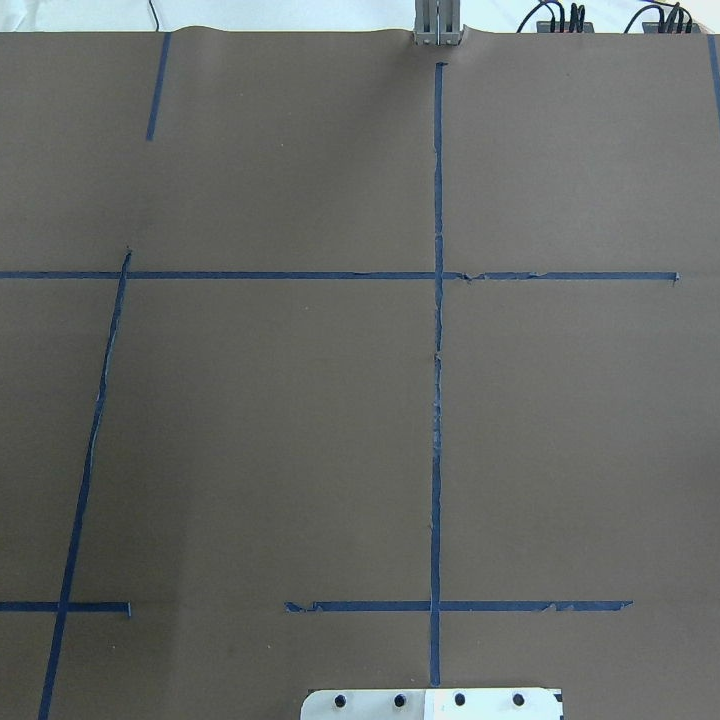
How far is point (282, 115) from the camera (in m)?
0.984
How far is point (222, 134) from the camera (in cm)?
97.3
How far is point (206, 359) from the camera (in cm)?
85.6
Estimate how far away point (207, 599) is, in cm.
75.8
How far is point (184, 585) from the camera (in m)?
0.761
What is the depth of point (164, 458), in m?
0.813
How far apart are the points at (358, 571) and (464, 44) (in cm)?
75.0
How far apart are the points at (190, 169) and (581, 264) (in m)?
0.540
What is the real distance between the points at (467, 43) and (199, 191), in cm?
44.2
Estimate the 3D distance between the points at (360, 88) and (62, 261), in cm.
46.5
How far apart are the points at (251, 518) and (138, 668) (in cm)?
18.6
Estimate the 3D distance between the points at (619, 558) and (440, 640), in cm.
21.6
